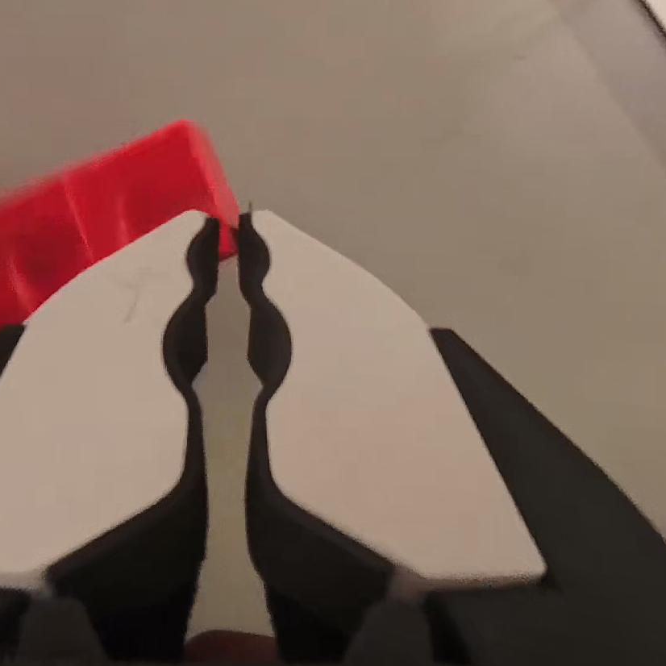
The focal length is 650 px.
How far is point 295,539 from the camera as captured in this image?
7.2cm

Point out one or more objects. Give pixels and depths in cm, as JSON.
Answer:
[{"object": "grey table", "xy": [338, 14], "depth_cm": 28.7}]

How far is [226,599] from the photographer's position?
8.41 inches

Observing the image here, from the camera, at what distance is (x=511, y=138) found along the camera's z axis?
1.021ft

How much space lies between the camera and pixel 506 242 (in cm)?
29.5

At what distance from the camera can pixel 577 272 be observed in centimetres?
30.7

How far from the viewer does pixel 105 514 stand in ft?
0.221

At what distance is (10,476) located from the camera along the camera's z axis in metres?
0.069

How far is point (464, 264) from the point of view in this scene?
0.283 m
